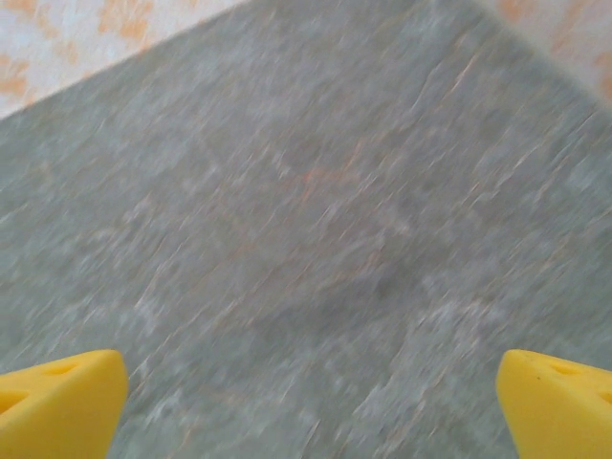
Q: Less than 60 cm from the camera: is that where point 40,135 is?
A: Yep
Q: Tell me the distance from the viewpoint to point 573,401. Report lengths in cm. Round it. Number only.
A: 7
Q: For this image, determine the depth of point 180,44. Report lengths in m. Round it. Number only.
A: 0.41
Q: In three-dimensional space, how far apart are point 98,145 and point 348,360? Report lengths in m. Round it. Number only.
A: 0.31
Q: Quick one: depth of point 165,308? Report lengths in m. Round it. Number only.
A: 0.26
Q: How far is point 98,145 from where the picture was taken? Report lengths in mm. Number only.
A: 356
